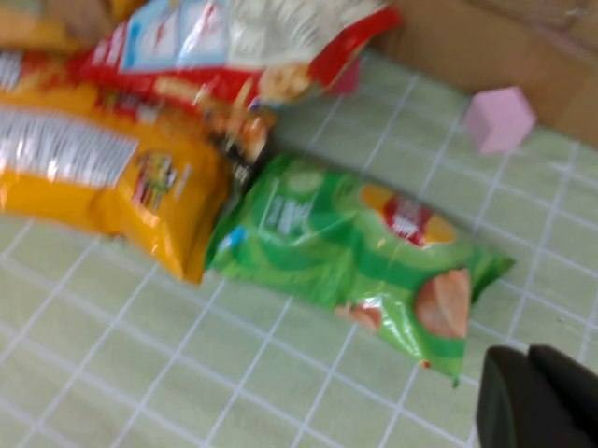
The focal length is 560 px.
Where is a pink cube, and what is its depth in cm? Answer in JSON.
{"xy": [499, 117], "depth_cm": 44.9}
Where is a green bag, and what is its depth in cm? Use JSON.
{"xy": [320, 235], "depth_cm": 34.2}
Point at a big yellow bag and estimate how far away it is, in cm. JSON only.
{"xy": [94, 162], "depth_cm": 36.3}
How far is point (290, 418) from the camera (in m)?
0.370
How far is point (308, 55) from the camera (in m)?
0.365
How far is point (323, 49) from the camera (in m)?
0.377
